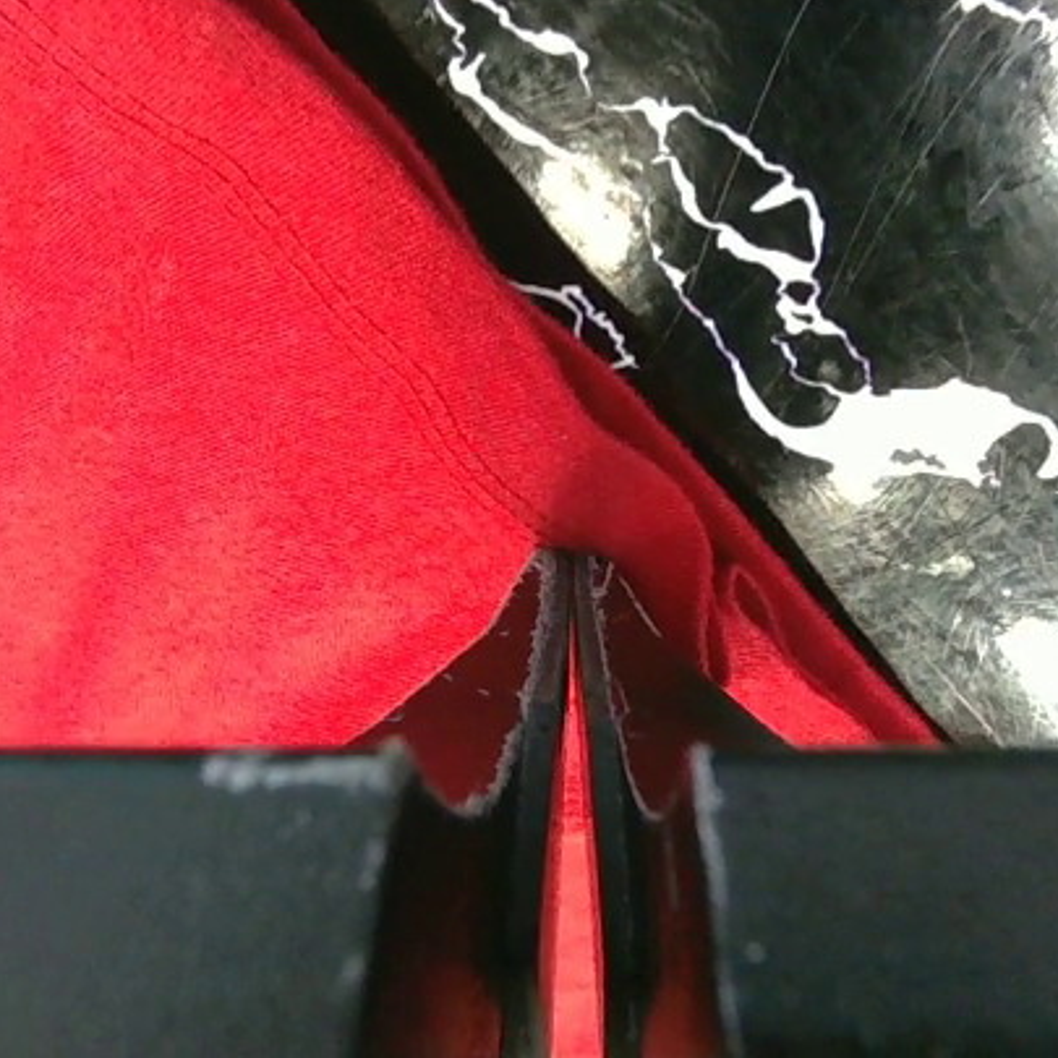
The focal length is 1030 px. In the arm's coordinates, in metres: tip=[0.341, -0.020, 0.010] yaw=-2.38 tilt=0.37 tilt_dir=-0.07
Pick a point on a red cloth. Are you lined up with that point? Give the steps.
Red cloth: at (158, 429)
Spot straight below the gripper: (570, 575)
Error right in the picture ≈ -0.060 m
Error up in the picture ≈ 0.020 m
Picture right, in the arm's axes = (cos(yaw), sin(yaw)) = (cos(-2.38), sin(-2.38)) = (-0.724, -0.690)
Picture up, in the arm's axes = (-sin(yaw), cos(yaw)) = (0.690, -0.724)
Move = error right × picture right + error up × picture up = -0.060 × (-0.724, -0.690) + 0.020 × (0.690, -0.724) = (0.057, 0.027) m
Target = tip + move = (0.341, -0.020) + (0.057, 0.027) = (0.398, 0.007) m
Distance to move = √(0.057² + 0.027²) = 0.063 m
Lined up (within 0.02 m)? 0.063 ≥ 0.02, so no
